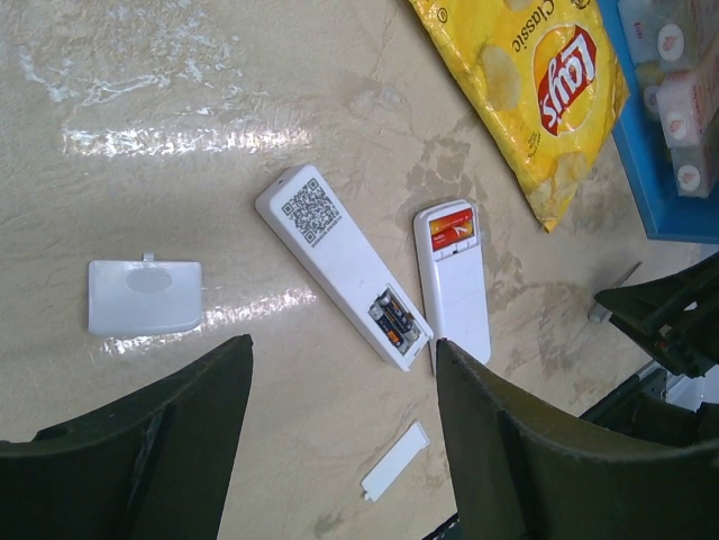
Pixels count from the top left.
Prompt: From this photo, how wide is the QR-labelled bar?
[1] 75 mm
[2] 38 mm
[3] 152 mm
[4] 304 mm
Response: [2] 38 mm

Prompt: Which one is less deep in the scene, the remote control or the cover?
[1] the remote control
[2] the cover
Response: [2] the cover

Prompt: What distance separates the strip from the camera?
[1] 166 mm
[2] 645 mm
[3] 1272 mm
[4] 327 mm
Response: [4] 327 mm

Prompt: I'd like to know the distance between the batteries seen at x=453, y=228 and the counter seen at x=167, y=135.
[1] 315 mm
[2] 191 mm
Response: [2] 191 mm

